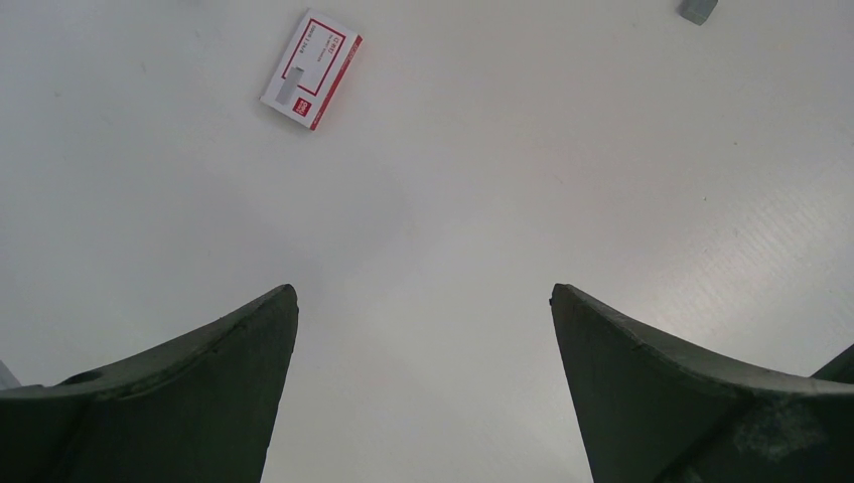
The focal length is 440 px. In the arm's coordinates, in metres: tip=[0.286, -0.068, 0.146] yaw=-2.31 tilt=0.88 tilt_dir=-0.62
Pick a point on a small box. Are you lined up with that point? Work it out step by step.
Small box: pixel (324, 44)
Spot straight below the gripper: (456, 268)
Error right in the picture: about -0.083 m
Error up in the picture: about 0.145 m
Picture right, in the arm's axes = (cos(yaw), sin(yaw)) = (cos(-2.31), sin(-2.31)) = (-0.674, -0.739)
Picture up, in the arm's axes = (-sin(yaw), cos(yaw)) = (0.739, -0.674)
Move = error right * picture right + error up * picture up = -0.083 * (-0.674, -0.739) + 0.145 * (0.739, -0.674) = (0.163, -0.036) m
Goal = tip + move = (0.286, -0.068) + (0.163, -0.036) = (0.449, -0.104) m
Distance to move = sqrt(0.163^2 + (-0.036)^2) = 0.167 m
Lined up (within 0.02 m)? 0.167 >= 0.02, so no
